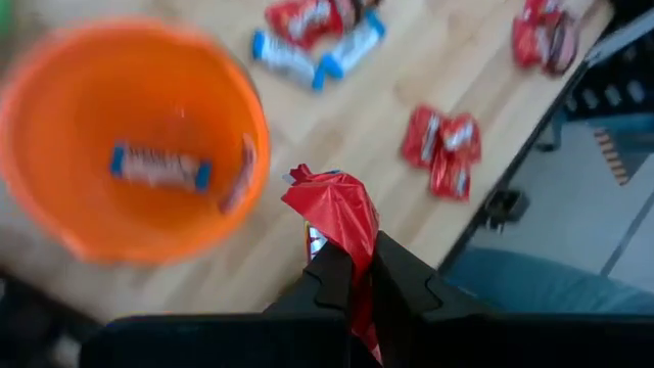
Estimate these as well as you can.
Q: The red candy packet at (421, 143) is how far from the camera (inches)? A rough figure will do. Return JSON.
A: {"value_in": 18}
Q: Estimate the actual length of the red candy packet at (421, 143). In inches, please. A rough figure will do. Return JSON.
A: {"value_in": 3}
